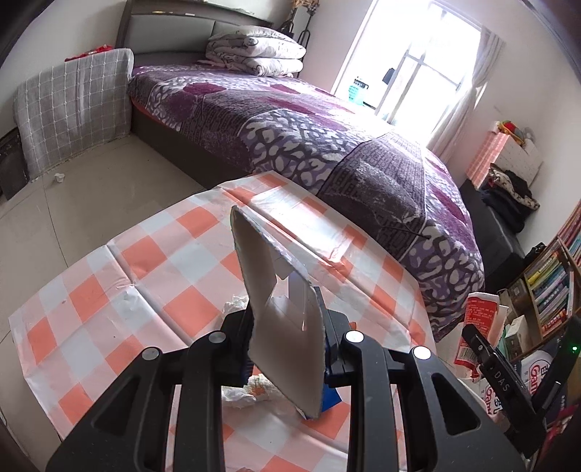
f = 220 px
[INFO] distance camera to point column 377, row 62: 175.1 cm
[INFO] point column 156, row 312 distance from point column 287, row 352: 24.6 cm
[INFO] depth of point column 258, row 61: 114.3 cm
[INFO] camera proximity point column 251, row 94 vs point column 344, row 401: point column 344, row 401
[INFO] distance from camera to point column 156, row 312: 24.2 cm
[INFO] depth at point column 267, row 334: 7.2 cm
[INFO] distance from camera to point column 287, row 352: 6.9 cm
